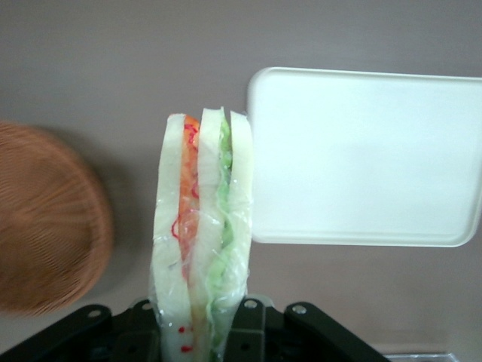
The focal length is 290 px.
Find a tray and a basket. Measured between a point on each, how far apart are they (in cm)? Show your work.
Tray: at (362, 154), depth ~ 44.0 cm
Basket: at (46, 226), depth ~ 45.7 cm
Gap in the image plane ~ 50.3 cm
Depth gap = 45.7 - 44.0 = 1.7 cm
Distance = sqrt(gap in the image plane**2 + depth gap**2) = sqrt(50.3**2 + 1.7**2) = 50.3 cm
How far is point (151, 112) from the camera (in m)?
0.43
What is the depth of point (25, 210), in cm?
45.1
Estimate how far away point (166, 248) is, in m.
0.11
